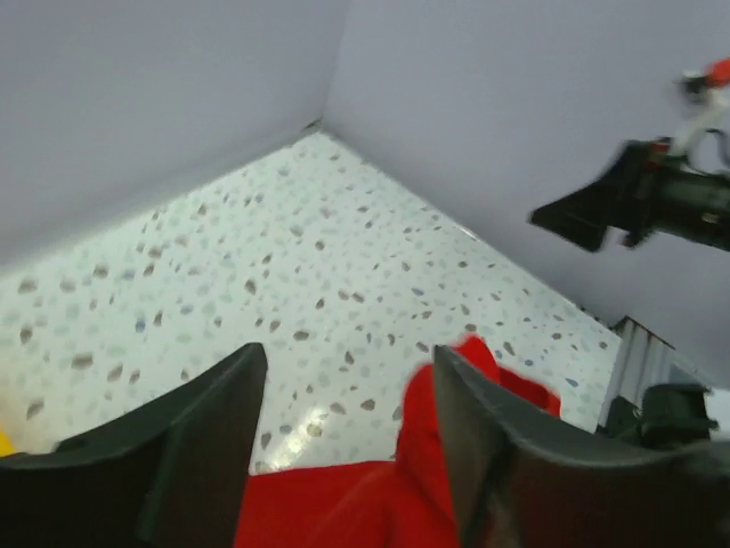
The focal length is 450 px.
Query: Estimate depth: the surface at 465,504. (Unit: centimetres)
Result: It's roughly 8.3 centimetres from the lens.
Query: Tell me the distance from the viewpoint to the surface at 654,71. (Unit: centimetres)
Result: It's 62.1 centimetres away.
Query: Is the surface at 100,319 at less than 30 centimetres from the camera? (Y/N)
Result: N.
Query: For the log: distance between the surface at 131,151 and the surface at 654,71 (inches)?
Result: Somewhere around 29.1 inches.
